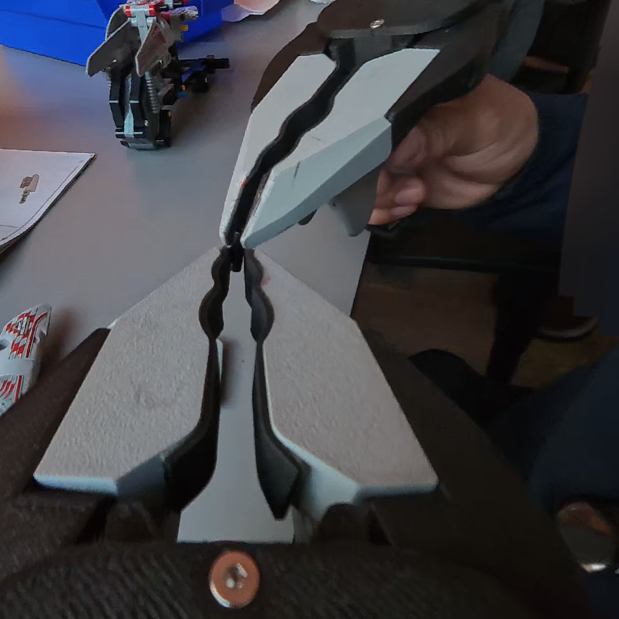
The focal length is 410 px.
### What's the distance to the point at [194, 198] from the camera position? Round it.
29 centimeters

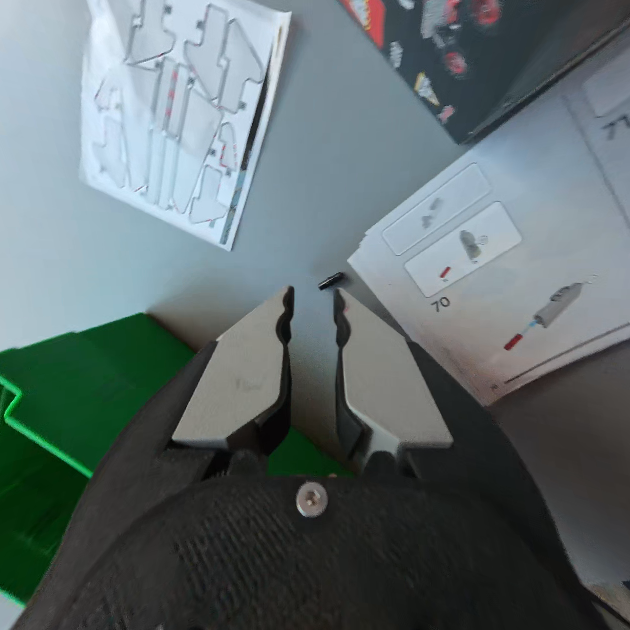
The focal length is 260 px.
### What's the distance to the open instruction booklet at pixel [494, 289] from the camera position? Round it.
15 centimeters

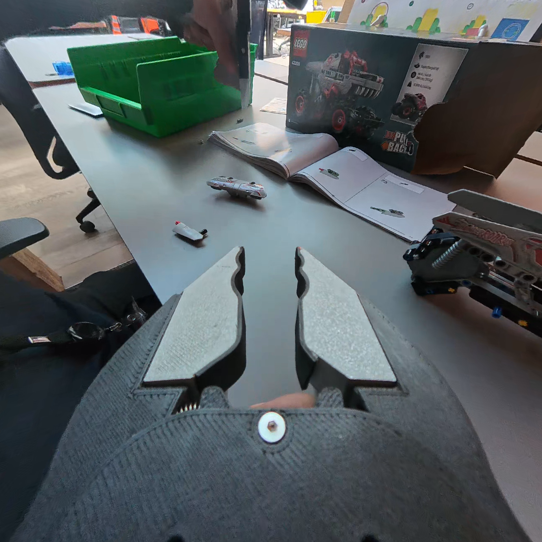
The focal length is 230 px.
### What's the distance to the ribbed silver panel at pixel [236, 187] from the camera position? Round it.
29 centimeters

